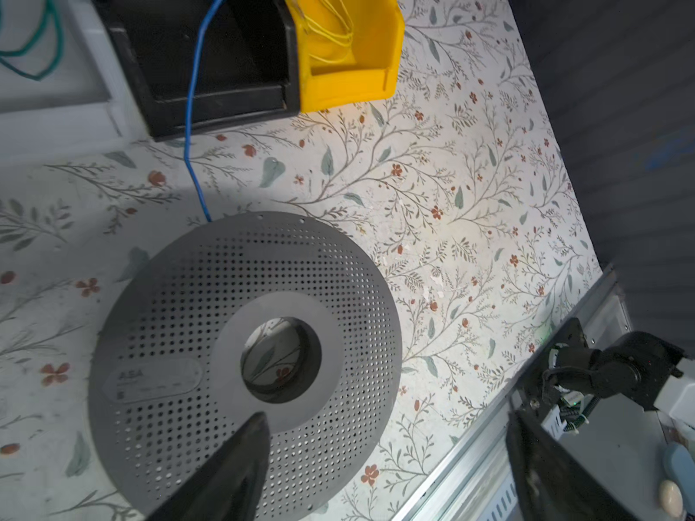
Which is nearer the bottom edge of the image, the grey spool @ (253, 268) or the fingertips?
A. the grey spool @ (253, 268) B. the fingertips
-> B
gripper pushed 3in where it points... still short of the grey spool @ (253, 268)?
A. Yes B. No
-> A
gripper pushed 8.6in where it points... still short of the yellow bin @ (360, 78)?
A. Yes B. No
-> A
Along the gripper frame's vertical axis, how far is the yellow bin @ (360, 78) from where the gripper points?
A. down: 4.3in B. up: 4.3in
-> B
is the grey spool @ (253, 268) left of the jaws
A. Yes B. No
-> A
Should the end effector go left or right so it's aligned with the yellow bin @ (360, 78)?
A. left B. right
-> A
